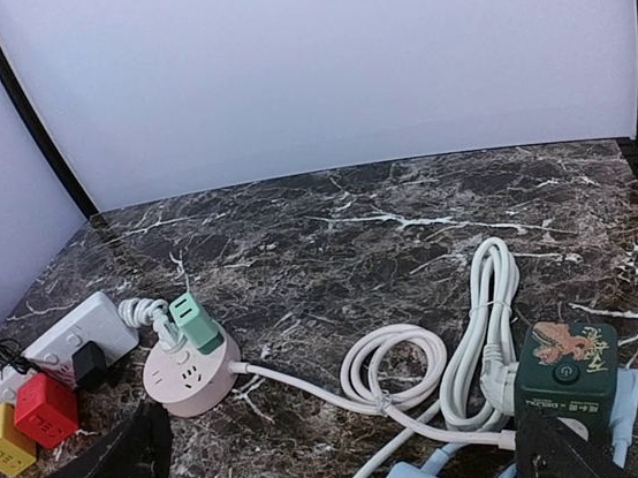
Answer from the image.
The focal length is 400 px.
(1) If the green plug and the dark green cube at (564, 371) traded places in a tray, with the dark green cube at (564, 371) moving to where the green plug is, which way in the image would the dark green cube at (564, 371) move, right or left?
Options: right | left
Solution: left
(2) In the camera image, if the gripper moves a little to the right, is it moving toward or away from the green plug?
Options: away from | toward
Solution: away from
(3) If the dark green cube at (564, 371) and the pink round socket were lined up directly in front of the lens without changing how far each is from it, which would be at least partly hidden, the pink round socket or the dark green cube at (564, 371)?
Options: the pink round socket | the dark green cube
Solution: the pink round socket
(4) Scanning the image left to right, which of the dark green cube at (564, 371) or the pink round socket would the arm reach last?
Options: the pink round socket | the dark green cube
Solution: the dark green cube
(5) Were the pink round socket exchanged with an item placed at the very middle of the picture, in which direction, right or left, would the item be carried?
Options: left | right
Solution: left
